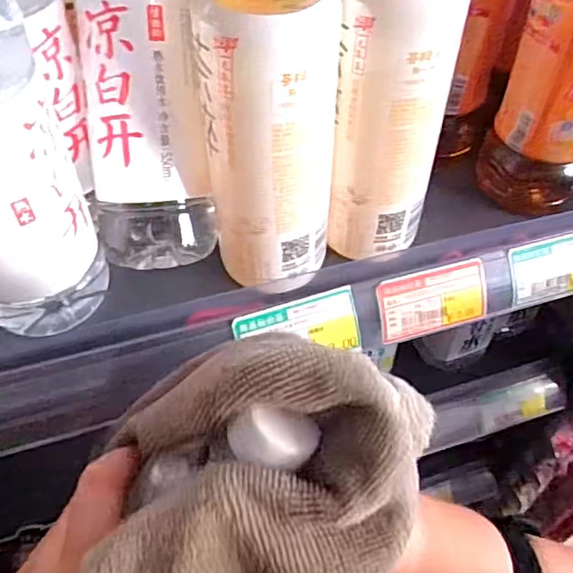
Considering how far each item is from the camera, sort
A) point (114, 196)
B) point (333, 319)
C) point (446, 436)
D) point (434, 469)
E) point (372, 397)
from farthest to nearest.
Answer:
point (434, 469) > point (446, 436) > point (333, 319) > point (114, 196) > point (372, 397)

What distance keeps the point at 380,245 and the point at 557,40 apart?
14.6 cm

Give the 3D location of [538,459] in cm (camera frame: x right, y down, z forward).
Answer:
(34.4, 23.3, 78.9)

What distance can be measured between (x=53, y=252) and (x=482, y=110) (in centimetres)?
27.9

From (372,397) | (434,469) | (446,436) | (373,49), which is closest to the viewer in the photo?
(372,397)

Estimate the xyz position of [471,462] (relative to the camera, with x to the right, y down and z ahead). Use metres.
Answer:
(0.258, 0.243, 0.812)

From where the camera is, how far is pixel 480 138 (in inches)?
14.96

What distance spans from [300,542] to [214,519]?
29mm

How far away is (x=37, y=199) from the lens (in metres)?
0.245

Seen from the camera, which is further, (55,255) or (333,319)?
(333,319)

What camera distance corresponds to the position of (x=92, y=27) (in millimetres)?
268

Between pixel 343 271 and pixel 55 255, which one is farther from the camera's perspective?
pixel 343 271

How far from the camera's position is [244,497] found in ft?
0.634

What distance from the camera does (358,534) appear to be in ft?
0.653

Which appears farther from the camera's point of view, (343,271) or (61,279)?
(343,271)

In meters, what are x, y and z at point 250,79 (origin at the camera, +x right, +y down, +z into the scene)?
(-0.015, -0.083, 0.221)

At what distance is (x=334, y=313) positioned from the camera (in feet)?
1.099

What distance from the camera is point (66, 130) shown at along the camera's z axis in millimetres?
293

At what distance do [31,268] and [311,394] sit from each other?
15.5 cm

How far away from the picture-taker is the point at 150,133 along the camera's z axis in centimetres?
27.9

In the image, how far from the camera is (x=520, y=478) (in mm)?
832

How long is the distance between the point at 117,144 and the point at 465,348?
14.85 inches

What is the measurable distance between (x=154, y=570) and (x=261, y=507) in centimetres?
4.3
